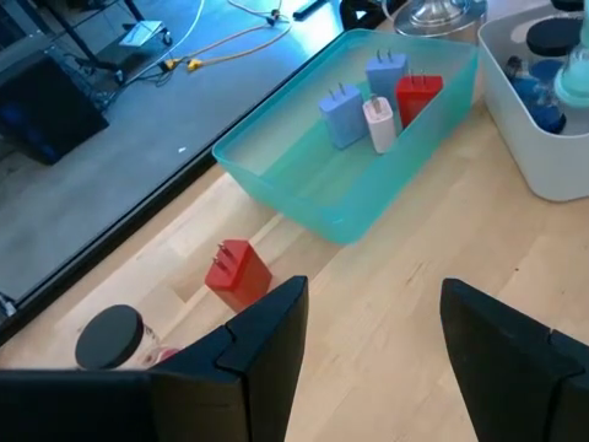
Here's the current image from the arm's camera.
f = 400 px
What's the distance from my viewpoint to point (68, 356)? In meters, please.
approximately 0.417 m

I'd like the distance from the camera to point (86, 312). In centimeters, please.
approximately 44.8 cm

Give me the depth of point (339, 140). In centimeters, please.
approximately 45.6 cm

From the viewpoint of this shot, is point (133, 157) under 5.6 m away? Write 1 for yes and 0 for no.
1

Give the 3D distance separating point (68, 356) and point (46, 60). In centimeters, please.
approximately 255.6 cm

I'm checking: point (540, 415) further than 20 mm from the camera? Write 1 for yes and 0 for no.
1

